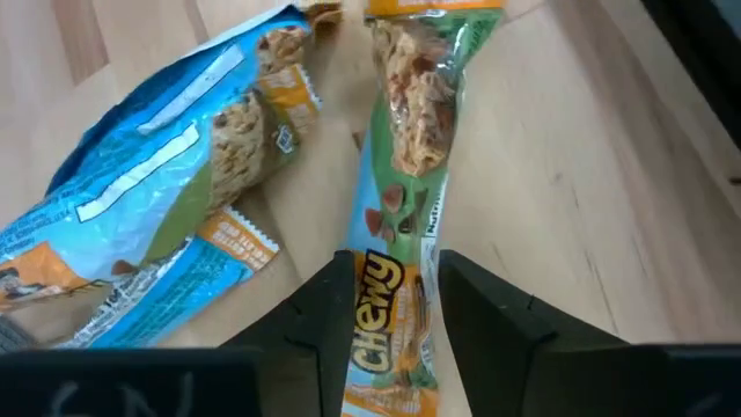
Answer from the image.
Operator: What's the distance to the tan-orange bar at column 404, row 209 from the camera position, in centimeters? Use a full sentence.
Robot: The camera is separated from the tan-orange bar at column 404, row 209 by 9.9 centimetres.
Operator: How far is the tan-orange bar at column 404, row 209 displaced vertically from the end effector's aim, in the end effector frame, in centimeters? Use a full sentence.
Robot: On the wrist cam picture, the tan-orange bar at column 404, row 209 is away from where the fingers aim, vertically, by 2.0 centimetres up.
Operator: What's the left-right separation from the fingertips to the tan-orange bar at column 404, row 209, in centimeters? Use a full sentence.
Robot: The off-center distance of the tan-orange bar at column 404, row 209 from the gripper centerline is 0.1 centimetres to the left.
